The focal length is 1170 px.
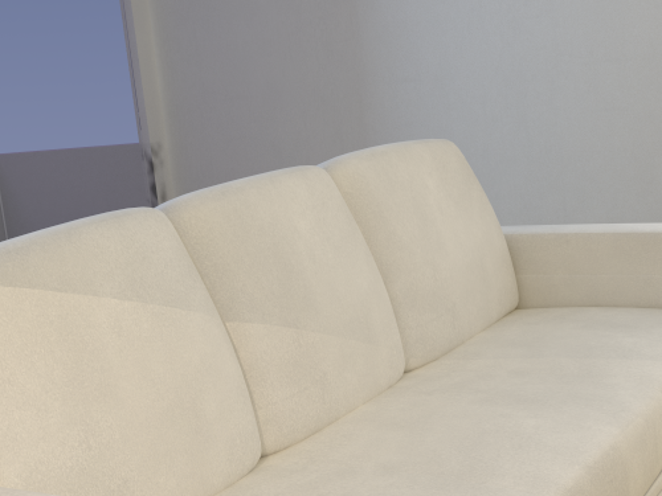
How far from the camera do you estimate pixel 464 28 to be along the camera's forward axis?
16.6 ft

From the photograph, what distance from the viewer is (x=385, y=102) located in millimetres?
5303

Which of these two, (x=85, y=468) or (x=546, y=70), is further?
(x=546, y=70)

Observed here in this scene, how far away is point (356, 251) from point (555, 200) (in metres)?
2.64

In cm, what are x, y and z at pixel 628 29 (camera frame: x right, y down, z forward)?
(116, -85, 471)

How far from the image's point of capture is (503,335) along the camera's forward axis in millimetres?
2817

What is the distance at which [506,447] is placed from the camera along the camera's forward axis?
2.03 meters

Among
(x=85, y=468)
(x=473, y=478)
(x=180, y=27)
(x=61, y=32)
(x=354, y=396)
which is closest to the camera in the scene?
(x=85, y=468)

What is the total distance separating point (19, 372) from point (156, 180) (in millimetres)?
4276

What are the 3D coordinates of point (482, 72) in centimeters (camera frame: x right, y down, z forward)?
(64, -74, 505)

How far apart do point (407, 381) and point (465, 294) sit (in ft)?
1.24

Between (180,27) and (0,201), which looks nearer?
(0,201)

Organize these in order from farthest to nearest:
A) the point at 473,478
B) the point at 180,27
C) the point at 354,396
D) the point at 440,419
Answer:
1. the point at 180,27
2. the point at 354,396
3. the point at 440,419
4. the point at 473,478

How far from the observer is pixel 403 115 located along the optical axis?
17.3 feet

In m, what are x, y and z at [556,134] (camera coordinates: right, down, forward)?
(0.93, -0.47, 4.93)

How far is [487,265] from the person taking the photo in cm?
298

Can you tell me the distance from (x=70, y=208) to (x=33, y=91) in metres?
0.55

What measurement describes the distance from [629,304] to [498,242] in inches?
14.4

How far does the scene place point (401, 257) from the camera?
8.72ft

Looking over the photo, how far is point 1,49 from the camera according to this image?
5.06 m

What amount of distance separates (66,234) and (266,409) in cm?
52

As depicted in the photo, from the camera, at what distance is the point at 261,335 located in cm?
216

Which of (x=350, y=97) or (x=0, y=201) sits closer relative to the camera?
(x=0, y=201)
